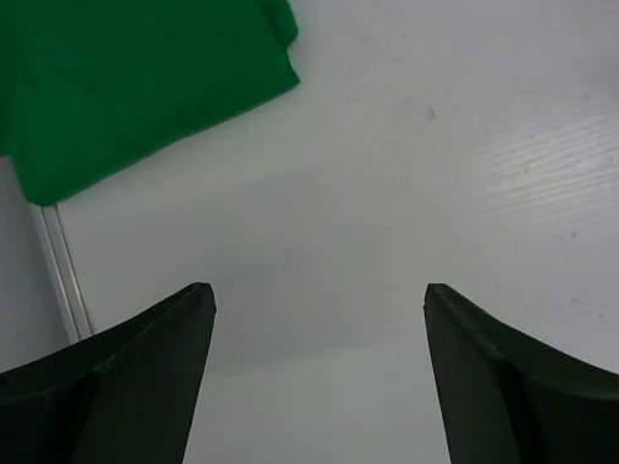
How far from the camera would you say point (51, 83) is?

36 cm.

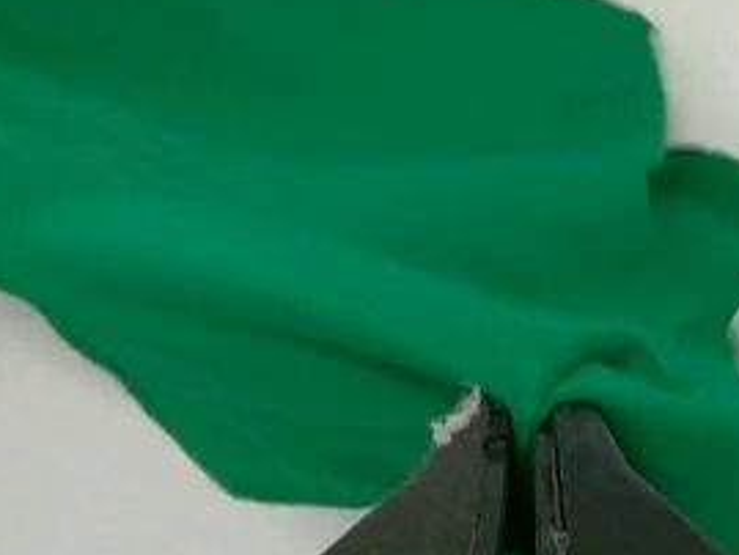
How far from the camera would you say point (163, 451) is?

68 cm.

